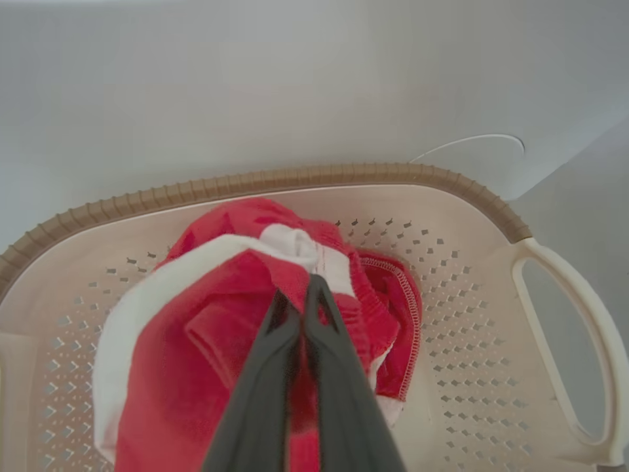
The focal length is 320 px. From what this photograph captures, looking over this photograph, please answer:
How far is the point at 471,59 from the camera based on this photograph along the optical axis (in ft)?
0.444

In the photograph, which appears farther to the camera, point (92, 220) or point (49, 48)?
point (92, 220)

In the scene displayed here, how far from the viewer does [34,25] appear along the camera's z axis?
9.2 centimetres

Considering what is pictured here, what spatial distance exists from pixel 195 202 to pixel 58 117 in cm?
7.0

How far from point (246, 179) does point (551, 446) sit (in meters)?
0.195

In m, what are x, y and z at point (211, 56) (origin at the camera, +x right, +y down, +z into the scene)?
(-0.037, -0.065, 0.113)

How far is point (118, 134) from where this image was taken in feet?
0.466

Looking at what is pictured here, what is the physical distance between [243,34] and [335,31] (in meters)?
0.033

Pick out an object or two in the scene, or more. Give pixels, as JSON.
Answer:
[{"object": "clothes", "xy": [189, 340]}]

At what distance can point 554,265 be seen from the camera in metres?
0.131

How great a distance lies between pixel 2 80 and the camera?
0.105 metres

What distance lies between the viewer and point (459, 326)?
7.56 inches

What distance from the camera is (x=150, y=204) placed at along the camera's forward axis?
17.2cm

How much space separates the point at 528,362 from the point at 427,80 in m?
0.143

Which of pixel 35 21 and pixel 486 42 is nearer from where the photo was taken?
pixel 35 21

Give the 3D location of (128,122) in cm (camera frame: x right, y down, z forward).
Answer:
(-8.1, -5.0, 13.6)

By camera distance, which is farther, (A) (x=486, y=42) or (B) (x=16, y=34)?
(A) (x=486, y=42)

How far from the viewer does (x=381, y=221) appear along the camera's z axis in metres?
0.189
